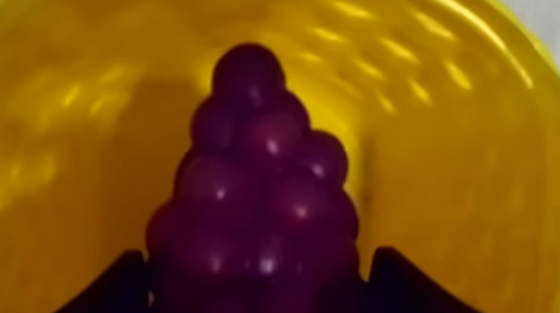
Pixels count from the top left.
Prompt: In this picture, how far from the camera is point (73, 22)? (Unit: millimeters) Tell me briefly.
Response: Measured from the camera, point (73, 22) is 140 millimeters away.

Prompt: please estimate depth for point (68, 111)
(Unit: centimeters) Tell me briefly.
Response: Point (68, 111) is at a depth of 17.8 centimeters.

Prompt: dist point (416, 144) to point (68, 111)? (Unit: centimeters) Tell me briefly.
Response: distance from point (416, 144) to point (68, 111) is roughly 14.6 centimeters

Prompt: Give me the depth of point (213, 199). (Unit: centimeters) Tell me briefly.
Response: In camera coordinates, point (213, 199) has a depth of 11.3 centimeters.

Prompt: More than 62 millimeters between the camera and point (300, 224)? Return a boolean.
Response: true

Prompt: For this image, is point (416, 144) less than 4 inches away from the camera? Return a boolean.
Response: false

